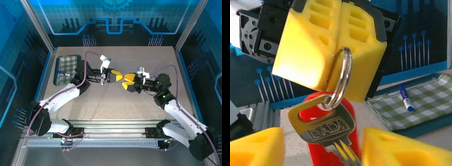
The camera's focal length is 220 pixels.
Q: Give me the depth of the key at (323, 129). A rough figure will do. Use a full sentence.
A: By my estimate, the key at (323, 129) is 10 cm from the camera.
